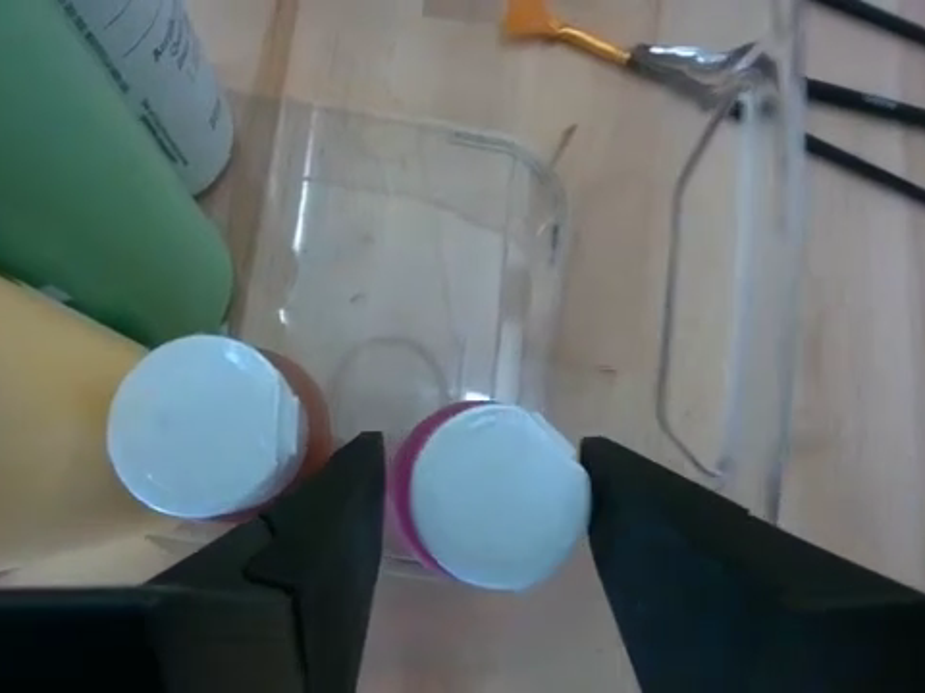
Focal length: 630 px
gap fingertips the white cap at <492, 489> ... 1.7 centimetres
